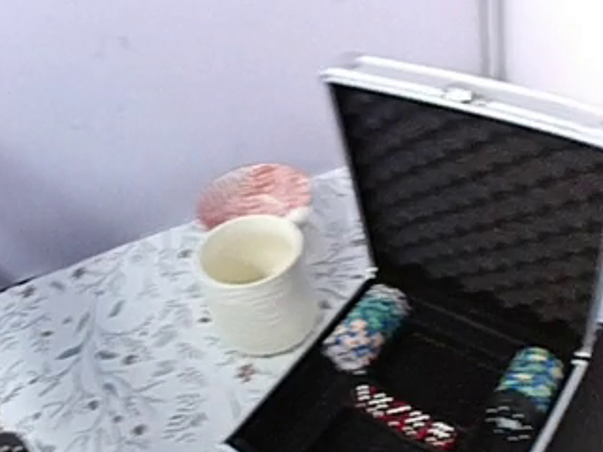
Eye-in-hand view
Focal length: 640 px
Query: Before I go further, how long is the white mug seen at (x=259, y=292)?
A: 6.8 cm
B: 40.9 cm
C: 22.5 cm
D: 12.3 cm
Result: D
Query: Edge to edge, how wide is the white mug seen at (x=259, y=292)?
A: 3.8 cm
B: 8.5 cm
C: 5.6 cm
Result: B
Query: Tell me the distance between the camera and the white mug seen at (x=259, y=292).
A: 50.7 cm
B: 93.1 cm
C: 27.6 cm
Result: A
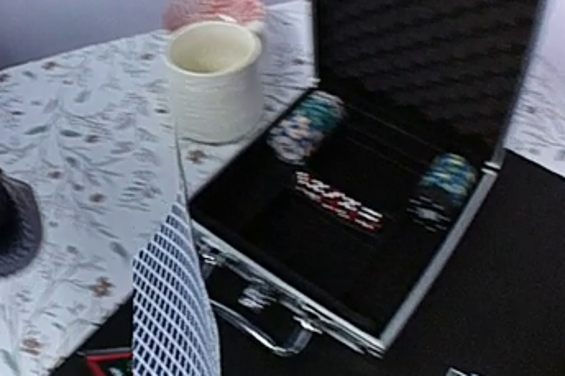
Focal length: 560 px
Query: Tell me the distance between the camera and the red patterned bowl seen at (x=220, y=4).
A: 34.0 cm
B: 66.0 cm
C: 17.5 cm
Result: B
